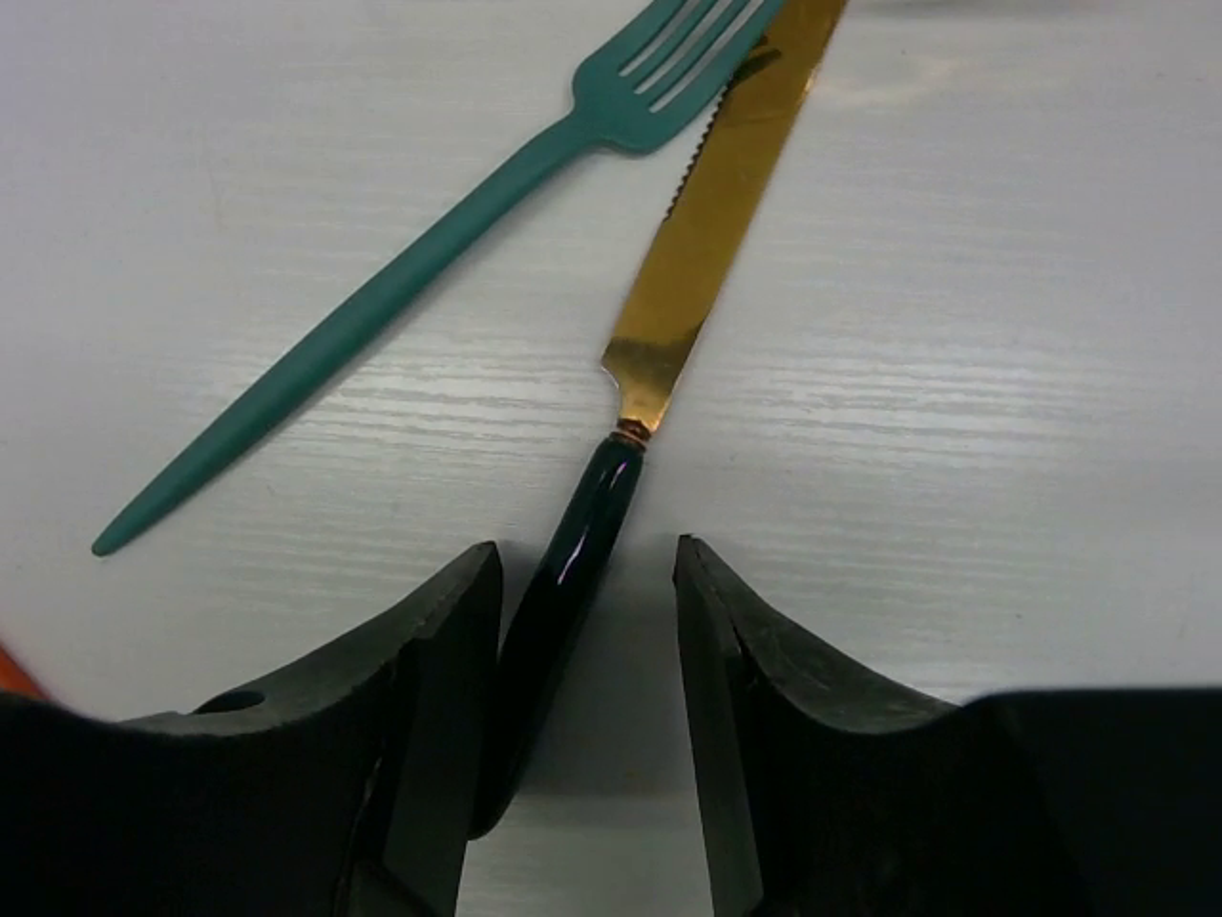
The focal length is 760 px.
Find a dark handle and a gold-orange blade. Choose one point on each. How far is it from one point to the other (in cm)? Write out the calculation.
Dark handle: at (558, 600), depth ≈ 14.1 cm
Gold-orange blade: at (690, 258), depth ≈ 14.6 cm
Difference across the image ≈ 7.0 cm
Depth difference = 14.6 − 14.1 = 0.5 cm
Total distance = √(difference across the image² + depth difference²) = √(7.0² + 0.5²) = 7.0 cm
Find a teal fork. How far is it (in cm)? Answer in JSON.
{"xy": [642, 86], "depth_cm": 14.7}
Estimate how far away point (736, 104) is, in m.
0.146
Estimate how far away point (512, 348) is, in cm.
14.9
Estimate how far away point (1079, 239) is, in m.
0.146
